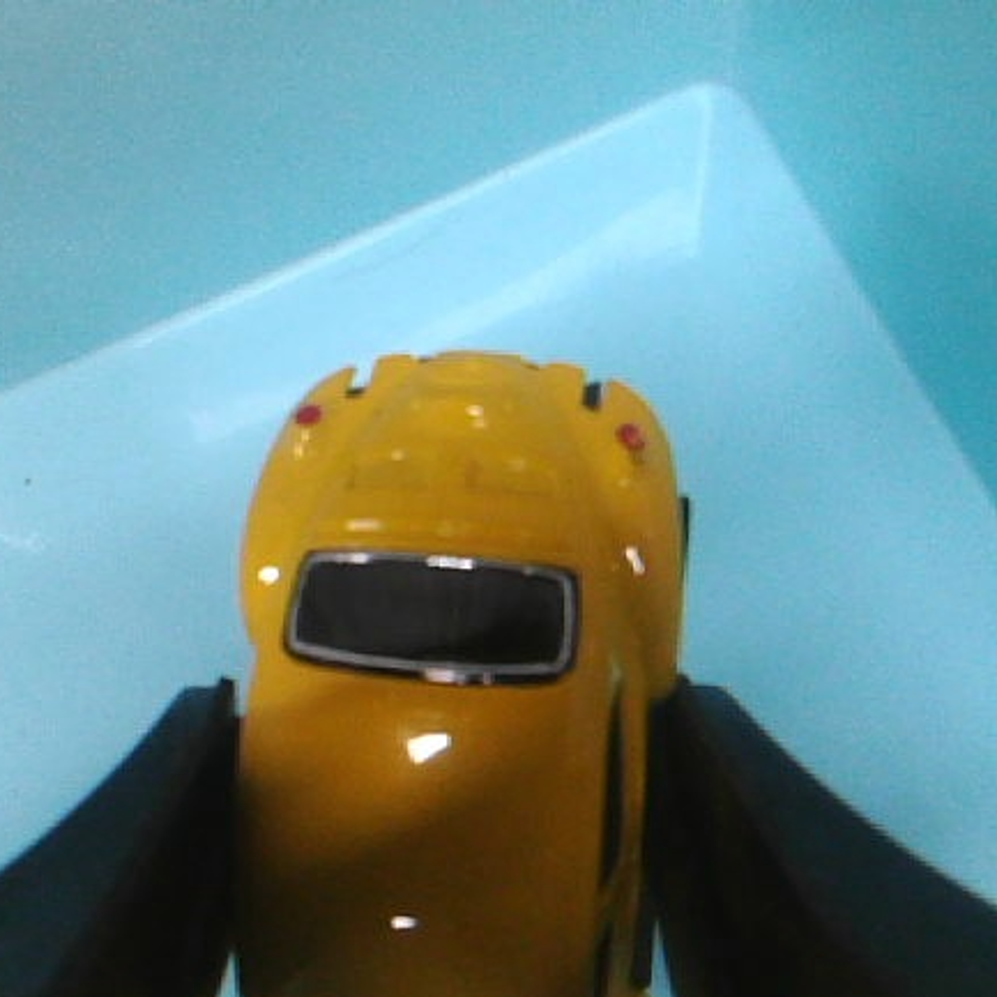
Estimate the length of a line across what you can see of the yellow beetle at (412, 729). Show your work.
True size ~ 3.9 cm
Endpoints: (245, 727), (645, 732)
Size in the image = sqrt((645 - 245)**2 + (732 - 727)**2) = 400 px
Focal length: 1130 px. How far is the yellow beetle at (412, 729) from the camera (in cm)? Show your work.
Depth = focal length * true size / size in the image = 1130 * 3.9 / 400 = 11.0 cm
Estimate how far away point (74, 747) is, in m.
0.231
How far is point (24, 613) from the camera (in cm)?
24.2
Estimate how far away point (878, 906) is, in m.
0.076
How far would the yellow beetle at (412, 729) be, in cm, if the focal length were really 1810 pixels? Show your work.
Depth = focal length * true size / size in the image = 1810 * 3.9 / 400 = 17.6 cm
